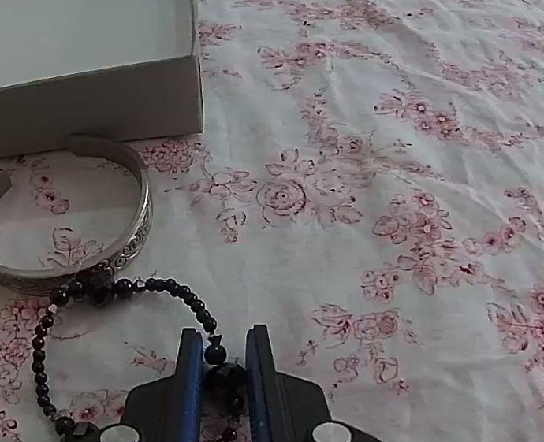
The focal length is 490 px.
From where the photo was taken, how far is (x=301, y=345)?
0.131m

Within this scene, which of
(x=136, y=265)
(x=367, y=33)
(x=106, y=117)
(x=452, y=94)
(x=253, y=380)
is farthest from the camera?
(x=367, y=33)

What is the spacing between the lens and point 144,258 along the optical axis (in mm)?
148

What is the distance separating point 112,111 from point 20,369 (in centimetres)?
9.5

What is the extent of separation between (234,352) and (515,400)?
82mm

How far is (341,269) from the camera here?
148mm

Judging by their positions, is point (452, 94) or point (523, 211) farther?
point (452, 94)

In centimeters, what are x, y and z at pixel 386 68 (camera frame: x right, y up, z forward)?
(5.6, 7.3, 22.2)

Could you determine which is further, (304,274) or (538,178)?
(538,178)

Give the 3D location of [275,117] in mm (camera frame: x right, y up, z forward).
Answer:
(2, 42, 193)

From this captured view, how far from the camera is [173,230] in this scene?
0.155 m

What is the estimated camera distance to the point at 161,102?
0.167 meters

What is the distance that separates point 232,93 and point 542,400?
16.6cm

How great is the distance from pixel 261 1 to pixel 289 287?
0.191m

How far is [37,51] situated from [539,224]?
0.815 ft

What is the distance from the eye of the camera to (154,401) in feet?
0.286

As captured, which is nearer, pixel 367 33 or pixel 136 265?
pixel 136 265

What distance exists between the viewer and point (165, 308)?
13.7 cm

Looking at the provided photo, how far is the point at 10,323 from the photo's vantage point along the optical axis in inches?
5.11

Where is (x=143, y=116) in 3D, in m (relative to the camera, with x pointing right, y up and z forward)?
(-0.047, 0.038, 0.170)

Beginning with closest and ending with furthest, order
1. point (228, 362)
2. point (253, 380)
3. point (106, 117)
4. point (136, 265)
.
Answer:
point (253, 380)
point (228, 362)
point (136, 265)
point (106, 117)

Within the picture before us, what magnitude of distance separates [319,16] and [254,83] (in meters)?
0.077

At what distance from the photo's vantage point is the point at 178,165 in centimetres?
17.4
